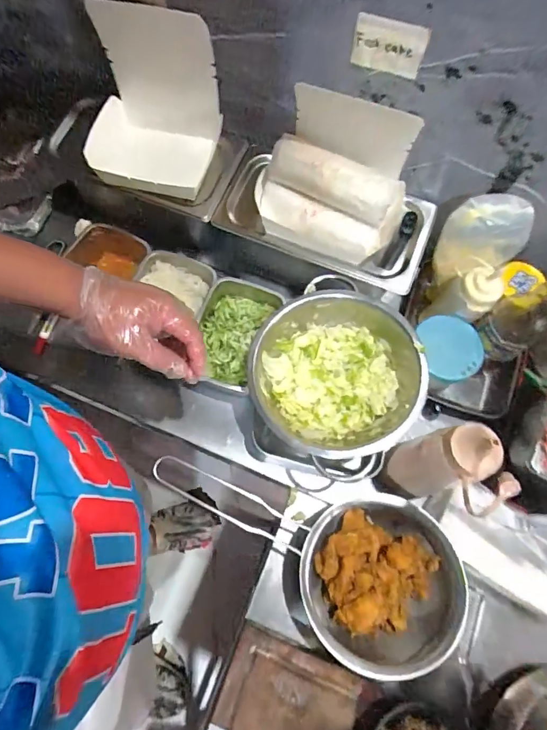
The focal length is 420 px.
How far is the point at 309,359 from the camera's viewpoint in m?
0.636

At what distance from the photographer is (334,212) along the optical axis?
1.977 feet

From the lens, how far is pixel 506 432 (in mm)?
656

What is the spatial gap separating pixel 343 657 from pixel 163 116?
84.2 centimetres

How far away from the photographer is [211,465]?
1.356m

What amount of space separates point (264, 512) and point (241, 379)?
34.51 inches

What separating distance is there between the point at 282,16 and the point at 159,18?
0.545 feet

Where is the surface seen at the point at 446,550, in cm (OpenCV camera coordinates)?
(21.9, 23.6, 55.0)

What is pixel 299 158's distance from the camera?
58.8 centimetres

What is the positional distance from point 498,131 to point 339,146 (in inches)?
7.93

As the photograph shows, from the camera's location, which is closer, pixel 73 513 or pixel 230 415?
pixel 73 513

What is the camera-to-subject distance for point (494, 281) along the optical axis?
60.2 centimetres

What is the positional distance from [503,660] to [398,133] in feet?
2.387

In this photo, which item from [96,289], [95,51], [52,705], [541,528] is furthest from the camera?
[95,51]

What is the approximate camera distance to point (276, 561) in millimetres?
622

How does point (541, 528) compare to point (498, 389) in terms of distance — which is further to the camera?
point (498, 389)

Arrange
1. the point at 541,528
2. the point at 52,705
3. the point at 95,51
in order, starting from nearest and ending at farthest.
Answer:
the point at 52,705
the point at 541,528
the point at 95,51

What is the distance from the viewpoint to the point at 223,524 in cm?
137.2

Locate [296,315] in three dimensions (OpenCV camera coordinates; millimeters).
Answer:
(35, -77, 656)

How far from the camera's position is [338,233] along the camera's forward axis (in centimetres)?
62.4

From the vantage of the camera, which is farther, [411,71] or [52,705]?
[411,71]

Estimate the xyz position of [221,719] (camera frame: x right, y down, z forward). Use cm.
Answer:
(-6.6, 43.6, 51.9)

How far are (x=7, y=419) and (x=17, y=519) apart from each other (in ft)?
0.205
